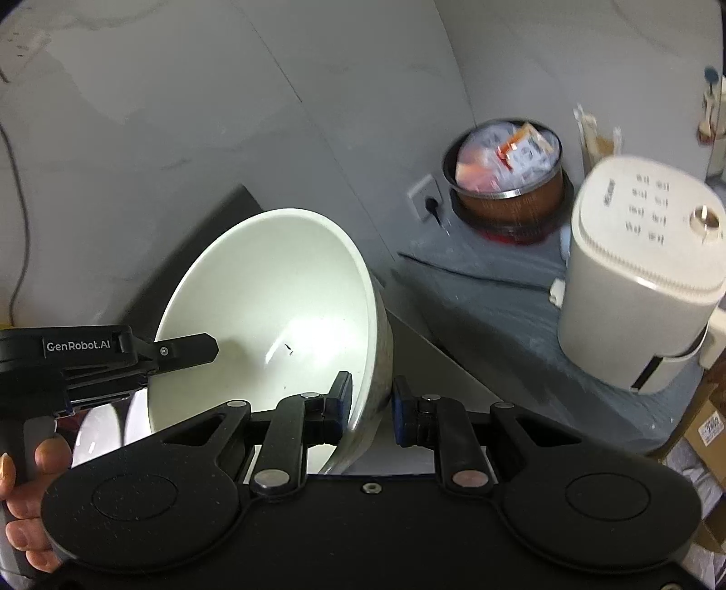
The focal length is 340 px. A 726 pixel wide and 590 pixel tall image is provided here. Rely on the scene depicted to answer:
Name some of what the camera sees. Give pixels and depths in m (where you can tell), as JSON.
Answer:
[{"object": "white cooker", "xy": [645, 272], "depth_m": 0.209}, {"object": "cardboard box", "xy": [708, 431]}, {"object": "wall socket", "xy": [425, 193], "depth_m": 0.722}]

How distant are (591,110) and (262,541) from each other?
0.683 m

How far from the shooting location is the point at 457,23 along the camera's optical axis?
48.7cm

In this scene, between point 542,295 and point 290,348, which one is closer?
point 290,348

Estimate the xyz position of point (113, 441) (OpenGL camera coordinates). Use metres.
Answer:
(-0.365, -0.197, -0.336)

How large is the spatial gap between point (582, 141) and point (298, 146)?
0.451 metres

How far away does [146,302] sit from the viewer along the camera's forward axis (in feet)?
1.472

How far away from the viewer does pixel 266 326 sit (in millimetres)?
195

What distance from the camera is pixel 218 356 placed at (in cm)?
18.6

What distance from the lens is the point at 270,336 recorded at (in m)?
0.196

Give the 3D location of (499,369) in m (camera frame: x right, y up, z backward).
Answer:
(0.205, -0.111, -0.511)

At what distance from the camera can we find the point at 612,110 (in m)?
0.397

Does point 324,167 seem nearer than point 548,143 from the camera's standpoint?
No

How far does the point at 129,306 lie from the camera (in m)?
0.436

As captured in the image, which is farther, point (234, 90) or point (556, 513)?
point (234, 90)

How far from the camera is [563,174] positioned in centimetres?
49.9

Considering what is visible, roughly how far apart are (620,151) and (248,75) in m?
0.557

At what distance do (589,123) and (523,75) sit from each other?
0.237m
